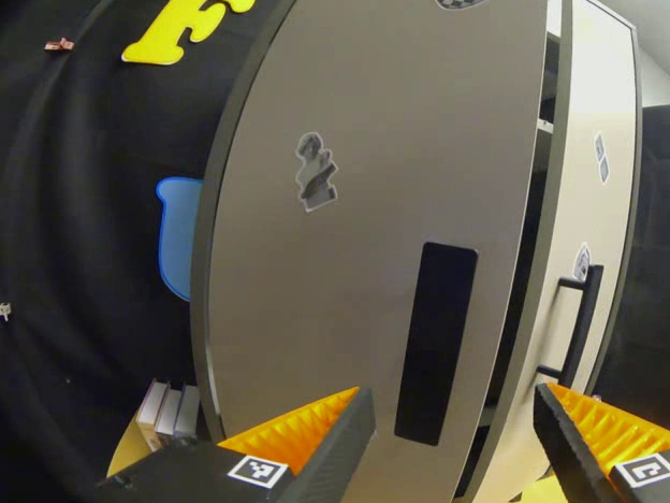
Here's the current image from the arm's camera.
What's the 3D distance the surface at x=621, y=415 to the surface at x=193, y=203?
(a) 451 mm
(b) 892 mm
(b)
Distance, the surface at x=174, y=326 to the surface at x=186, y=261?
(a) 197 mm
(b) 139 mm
(a)
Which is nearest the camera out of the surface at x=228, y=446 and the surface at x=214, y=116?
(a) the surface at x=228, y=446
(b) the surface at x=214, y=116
(a)
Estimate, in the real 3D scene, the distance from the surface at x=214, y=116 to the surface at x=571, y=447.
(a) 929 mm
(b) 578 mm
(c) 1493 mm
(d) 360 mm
(a)
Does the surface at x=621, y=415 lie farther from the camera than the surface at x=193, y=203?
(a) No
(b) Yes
(a)
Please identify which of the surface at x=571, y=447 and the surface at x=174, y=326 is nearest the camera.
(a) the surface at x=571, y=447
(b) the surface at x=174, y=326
(a)
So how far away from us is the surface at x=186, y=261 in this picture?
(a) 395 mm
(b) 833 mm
(b)
